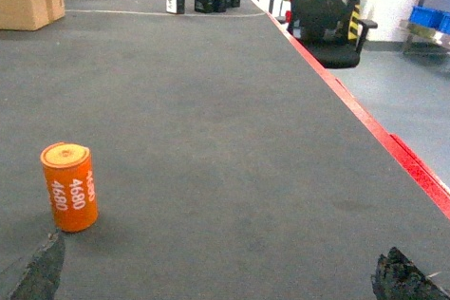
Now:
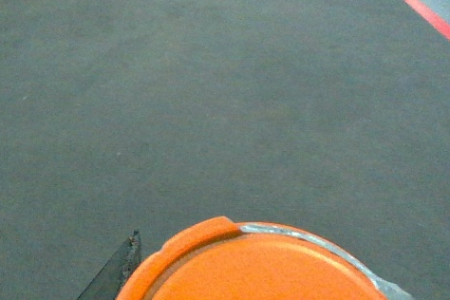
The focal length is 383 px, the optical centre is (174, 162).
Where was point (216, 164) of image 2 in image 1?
[135, 135]
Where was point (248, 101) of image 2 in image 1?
[167, 105]
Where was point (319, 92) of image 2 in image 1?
[219, 102]
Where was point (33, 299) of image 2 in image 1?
[0, 192]
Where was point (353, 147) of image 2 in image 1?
[231, 130]
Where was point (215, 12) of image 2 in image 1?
[159, 56]
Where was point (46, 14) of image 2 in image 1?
[28, 53]
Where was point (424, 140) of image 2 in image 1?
[280, 127]
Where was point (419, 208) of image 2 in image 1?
[261, 158]
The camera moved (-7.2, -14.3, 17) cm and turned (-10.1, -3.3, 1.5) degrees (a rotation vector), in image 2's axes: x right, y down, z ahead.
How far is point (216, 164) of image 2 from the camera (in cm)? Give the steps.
Match in image 1: (135, 135)
Lens distortion: small
Corrected for the turn = (135, 135) rotated by (10.1, 3.3, -1.5) degrees = (155, 67)
Disparity in y = 67 − 164 = -97 px
Pixels from centre = 67 − 162 = -95 px
Depth = (focal length × move down − pixels from centre × move ahead) / disparity = (383 × (-14.3) − (-95) × 17) / (-97) = (-5476.9 − (-1615)) / (-97) = -3861.9 / (-97) = 39.8 cm
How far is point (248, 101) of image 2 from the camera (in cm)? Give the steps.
Match in image 1: (167, 105)
Lens distortion: small
Corrected for the turn = (167, 105) rotated by (10.1, 3.3, -1.5) degrees = (187, 33)
Disparity in y = 33 − 101 = -68 px
Pixels from centre = 33 − 162 = -129 px
Depth = (focal length × move down − pixels from centre × move ahead) / disparity = (383 × (-14.3) − (-129) × 17) / (-68) = (-5476.9 − (-2193)) / (-68) = -3283.9 / (-68) = 48.3 cm
